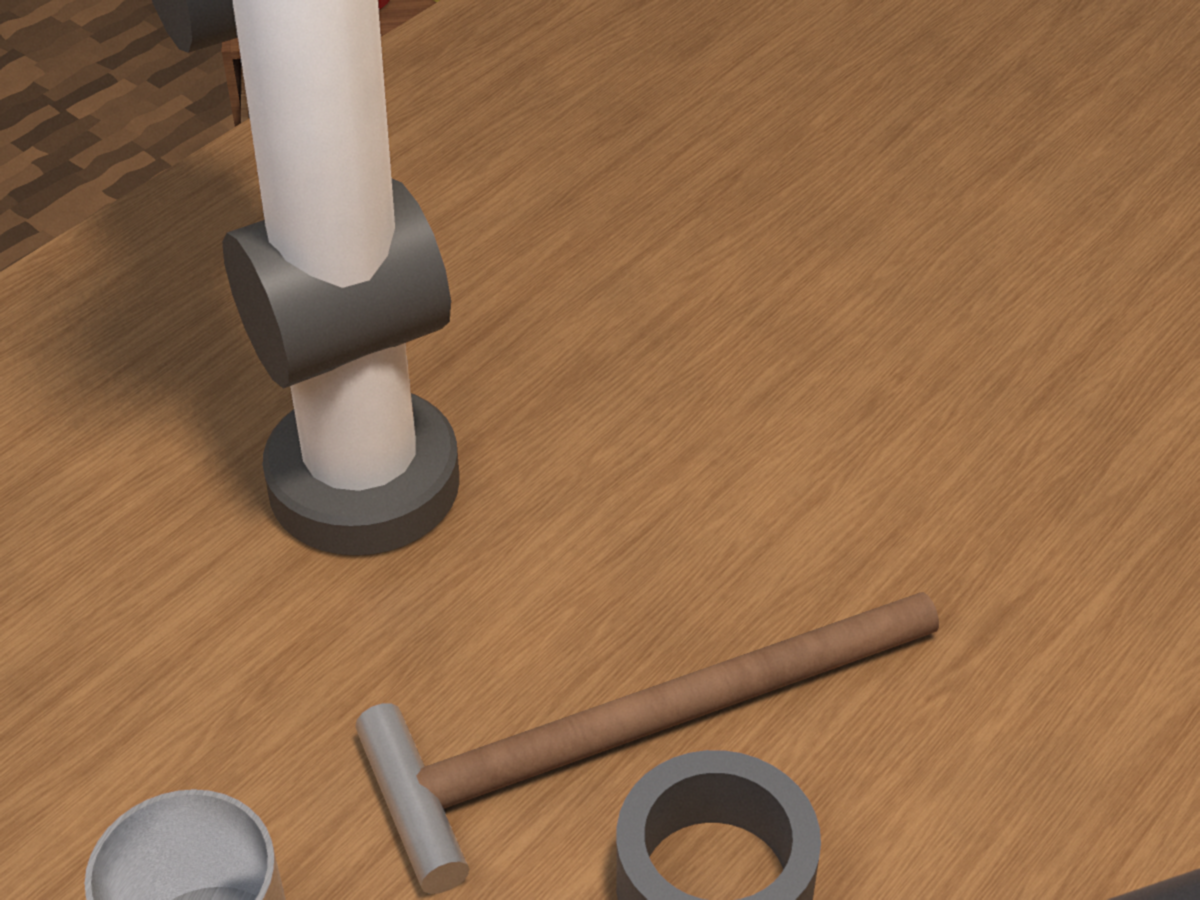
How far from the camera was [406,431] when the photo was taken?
1.144 meters

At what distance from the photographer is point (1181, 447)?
1.220m

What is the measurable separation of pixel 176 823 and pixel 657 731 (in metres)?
0.270

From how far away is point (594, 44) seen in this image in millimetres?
1537

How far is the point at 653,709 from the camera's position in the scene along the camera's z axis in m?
1.049

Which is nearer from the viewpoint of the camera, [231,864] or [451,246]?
[231,864]

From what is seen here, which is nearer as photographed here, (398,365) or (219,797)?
(219,797)

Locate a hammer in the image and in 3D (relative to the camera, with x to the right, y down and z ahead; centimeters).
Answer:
(602, 728), at (0.1, 15.3, 104.1)

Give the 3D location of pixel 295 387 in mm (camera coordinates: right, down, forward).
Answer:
(-179, -37, 1109)

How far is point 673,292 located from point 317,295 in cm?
36.5

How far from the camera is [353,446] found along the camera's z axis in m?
1.121

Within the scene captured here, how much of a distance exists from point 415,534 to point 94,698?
0.697ft

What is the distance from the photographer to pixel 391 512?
1138mm

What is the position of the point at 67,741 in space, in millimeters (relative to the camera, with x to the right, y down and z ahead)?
(-300, 164, 1065)

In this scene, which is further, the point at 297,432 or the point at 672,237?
the point at 672,237

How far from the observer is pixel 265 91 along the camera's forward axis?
3.071 ft

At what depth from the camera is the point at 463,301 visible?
132.1 cm

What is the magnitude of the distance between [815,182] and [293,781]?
0.625 meters
